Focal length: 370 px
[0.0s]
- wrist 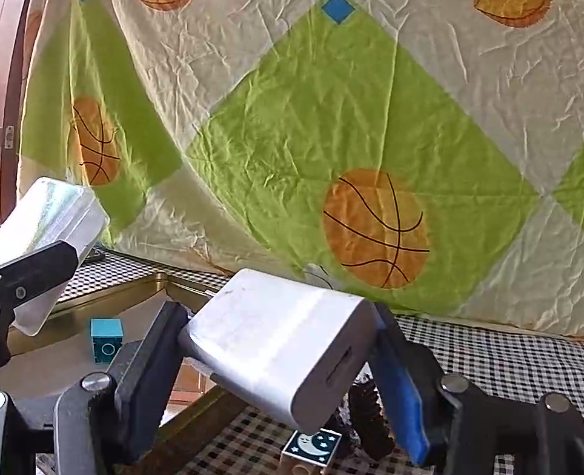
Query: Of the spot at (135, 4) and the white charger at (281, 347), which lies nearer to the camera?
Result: white charger at (281, 347)
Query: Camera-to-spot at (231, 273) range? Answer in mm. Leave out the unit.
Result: 605
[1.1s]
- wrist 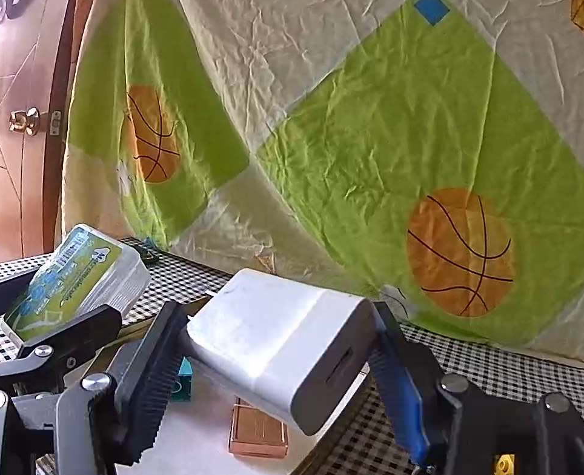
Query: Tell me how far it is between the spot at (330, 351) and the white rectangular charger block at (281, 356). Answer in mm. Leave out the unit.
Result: 12
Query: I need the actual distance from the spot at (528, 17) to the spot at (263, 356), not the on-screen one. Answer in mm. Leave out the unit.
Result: 504
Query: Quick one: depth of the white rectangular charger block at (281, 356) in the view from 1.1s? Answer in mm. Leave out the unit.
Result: 85
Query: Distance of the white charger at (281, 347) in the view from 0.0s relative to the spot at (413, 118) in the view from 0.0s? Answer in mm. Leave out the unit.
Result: 441
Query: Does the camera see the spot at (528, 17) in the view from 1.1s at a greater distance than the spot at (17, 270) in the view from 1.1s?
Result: No
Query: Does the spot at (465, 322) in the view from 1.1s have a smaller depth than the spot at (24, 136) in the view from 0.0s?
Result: Yes
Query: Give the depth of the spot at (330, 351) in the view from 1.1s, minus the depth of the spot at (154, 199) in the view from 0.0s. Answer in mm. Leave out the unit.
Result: -512
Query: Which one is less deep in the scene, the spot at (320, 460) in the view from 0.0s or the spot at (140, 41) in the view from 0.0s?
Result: spot at (320, 460) in the view from 0.0s
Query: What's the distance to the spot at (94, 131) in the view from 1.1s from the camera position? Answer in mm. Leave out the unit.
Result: 632
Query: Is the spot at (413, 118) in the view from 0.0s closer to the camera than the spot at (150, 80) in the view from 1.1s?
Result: Yes
